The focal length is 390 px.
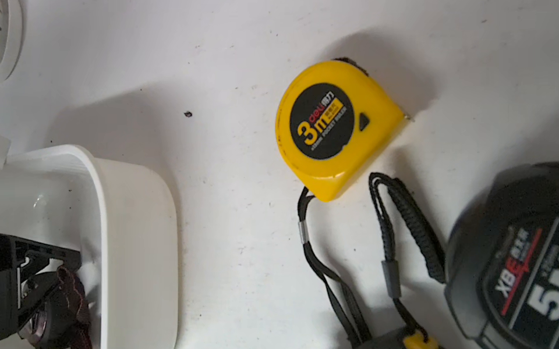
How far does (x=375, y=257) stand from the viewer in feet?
0.660

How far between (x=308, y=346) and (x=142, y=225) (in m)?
0.122

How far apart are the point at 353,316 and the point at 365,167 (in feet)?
0.240

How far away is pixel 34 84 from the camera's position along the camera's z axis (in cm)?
42.4

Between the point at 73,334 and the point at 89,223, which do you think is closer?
the point at 73,334

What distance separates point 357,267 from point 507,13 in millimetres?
130

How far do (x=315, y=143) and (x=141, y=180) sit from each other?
12.8 cm

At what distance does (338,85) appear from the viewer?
187 mm

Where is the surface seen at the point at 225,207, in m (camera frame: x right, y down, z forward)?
(-0.036, 0.020, 0.259)

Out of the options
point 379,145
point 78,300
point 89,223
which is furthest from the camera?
point 89,223

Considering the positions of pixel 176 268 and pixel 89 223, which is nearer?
pixel 176 268

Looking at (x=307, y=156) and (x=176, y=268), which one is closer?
(x=307, y=156)

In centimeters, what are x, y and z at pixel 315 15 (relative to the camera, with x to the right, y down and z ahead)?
(2.1, -8.6, 22.6)

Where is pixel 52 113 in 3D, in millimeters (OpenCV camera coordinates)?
(-232, -59, 398)

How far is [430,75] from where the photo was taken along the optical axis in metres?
0.189

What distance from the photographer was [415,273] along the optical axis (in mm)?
189

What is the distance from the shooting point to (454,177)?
0.595ft

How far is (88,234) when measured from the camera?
0.341 m

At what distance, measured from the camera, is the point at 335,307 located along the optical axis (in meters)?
0.205

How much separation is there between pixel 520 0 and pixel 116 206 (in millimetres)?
227

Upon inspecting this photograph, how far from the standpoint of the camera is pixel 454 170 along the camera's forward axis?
0.595ft

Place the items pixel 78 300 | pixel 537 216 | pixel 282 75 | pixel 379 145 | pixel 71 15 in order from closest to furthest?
1. pixel 537 216
2. pixel 379 145
3. pixel 282 75
4. pixel 78 300
5. pixel 71 15

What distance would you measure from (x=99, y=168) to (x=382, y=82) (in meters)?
0.169
